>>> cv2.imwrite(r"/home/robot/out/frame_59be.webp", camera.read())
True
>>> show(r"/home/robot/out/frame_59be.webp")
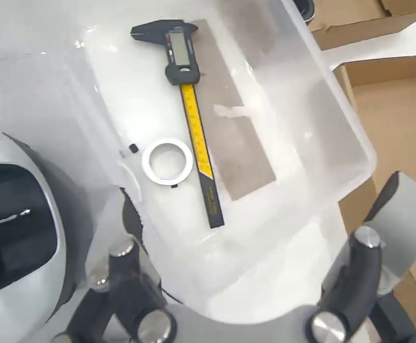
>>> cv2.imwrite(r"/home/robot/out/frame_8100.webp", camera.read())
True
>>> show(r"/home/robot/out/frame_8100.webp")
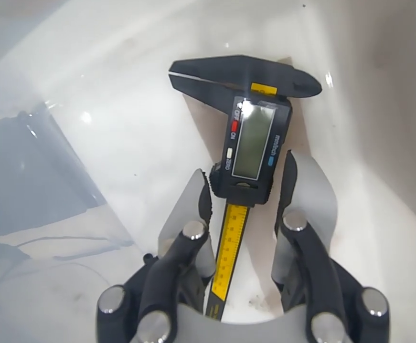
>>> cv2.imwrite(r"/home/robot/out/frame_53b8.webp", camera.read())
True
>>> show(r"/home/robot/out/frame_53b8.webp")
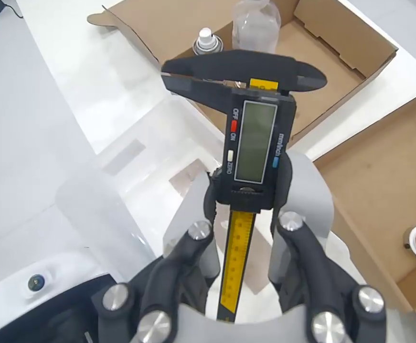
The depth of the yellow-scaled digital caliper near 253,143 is 4.3 inches.
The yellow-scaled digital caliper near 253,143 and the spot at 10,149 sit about 62.9 inches from each other.
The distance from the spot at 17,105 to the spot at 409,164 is 70.7 inches.
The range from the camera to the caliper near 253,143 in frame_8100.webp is 4.2 inches.
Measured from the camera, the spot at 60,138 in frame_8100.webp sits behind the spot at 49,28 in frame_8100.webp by 1.1 inches.
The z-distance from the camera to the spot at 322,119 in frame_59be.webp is 8.5 inches.
